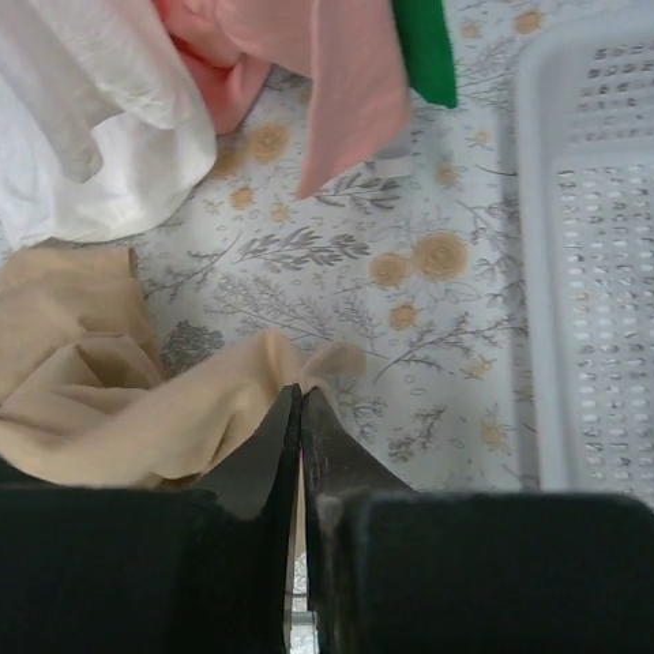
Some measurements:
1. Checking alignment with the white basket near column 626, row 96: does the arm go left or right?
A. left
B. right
B
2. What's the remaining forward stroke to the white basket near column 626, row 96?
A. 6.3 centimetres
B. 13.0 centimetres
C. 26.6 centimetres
C
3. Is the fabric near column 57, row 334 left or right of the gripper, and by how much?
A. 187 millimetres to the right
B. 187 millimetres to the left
B
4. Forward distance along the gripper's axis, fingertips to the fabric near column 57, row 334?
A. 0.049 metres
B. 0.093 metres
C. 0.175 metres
C
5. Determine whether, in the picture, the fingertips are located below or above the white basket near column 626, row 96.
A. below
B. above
A
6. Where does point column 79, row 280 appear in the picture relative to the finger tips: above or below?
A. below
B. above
B
